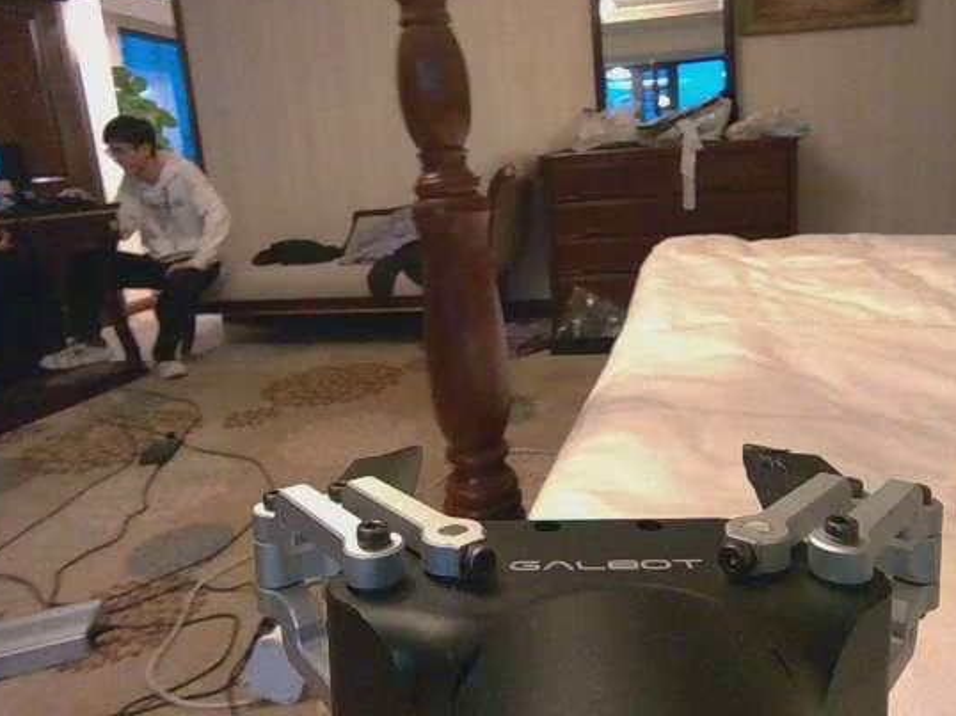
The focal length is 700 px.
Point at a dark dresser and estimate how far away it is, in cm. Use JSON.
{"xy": [612, 196], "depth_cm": 330.9}
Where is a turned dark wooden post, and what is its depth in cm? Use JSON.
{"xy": [466, 350], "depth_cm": 80.5}
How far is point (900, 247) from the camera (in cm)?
155.0
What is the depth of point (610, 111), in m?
3.457
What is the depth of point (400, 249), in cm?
343.0
